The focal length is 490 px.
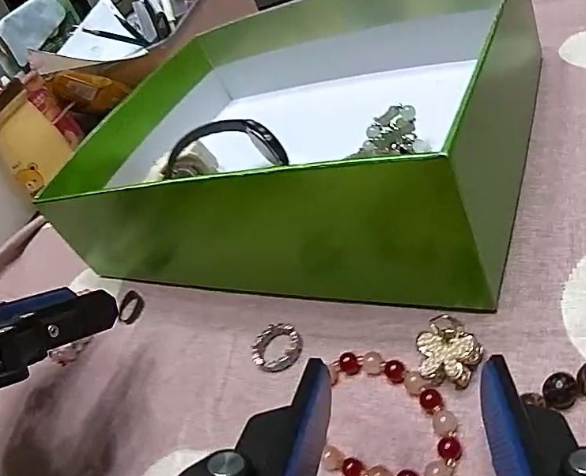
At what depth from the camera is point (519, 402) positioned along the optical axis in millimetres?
90

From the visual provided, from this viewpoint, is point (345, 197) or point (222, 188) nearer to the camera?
point (345, 197)

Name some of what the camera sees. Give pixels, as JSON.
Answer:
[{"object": "red bracelet", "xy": [397, 422]}]

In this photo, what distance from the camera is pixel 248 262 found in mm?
211

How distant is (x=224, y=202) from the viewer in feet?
0.60

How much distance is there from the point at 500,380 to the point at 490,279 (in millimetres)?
62

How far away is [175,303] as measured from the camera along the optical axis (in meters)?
0.26

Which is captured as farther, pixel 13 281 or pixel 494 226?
pixel 13 281

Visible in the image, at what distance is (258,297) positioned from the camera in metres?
0.23

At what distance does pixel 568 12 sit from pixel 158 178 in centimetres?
32.0

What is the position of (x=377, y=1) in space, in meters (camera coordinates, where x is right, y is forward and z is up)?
(0.050, 0.296, 0.158)

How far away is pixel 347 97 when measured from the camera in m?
0.33

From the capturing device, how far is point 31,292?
372 millimetres

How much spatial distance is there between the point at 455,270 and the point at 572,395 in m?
0.06

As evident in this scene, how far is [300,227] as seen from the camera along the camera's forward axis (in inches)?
6.84

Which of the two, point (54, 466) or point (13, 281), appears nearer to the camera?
point (54, 466)

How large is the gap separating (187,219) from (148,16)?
0.45m

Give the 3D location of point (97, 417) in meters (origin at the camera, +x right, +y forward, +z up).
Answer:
(-0.107, 0.229, -0.091)
